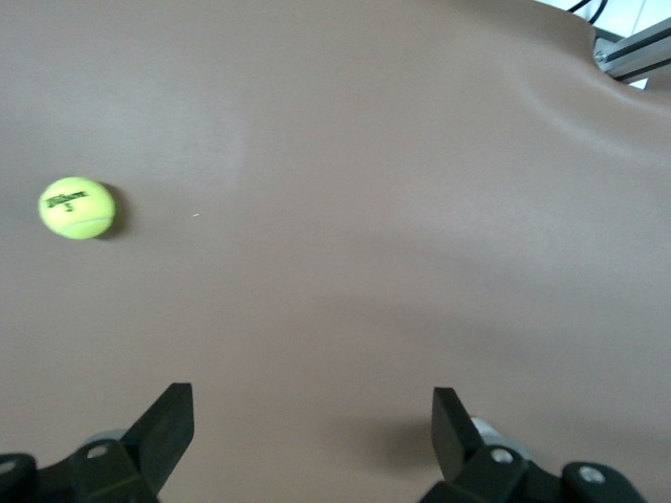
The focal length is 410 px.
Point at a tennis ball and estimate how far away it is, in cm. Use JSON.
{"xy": [76, 204], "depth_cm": 42.7}
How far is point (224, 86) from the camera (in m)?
0.476
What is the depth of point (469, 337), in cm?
55.0
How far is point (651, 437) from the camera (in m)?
0.597
